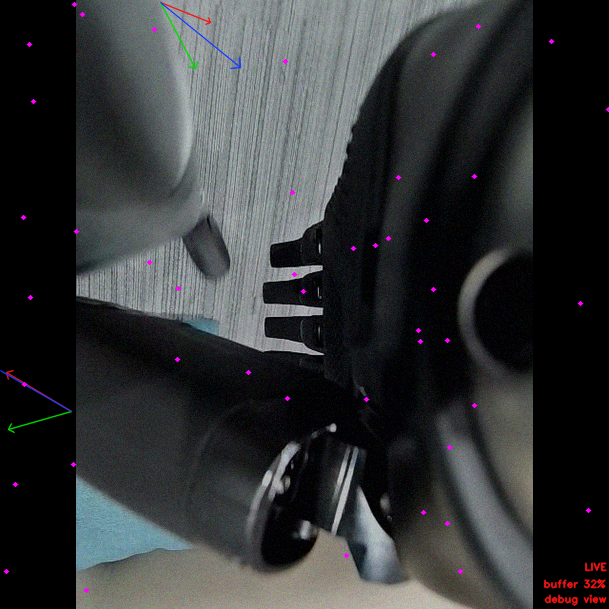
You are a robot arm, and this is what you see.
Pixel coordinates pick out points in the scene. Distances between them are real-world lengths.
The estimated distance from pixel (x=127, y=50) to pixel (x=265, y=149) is 470 millimeters.
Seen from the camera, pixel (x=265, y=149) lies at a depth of 560 millimeters.
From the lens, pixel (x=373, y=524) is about 62 millimeters away.
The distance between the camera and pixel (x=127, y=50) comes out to 135 millimeters.
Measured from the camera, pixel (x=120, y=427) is 69 millimeters away.
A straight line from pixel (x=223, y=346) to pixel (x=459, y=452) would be 62 millimeters long.
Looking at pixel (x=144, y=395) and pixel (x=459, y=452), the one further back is pixel (x=144, y=395).
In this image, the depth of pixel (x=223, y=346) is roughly 84 millimeters.
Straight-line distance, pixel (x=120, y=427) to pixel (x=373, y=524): 61 millimeters.
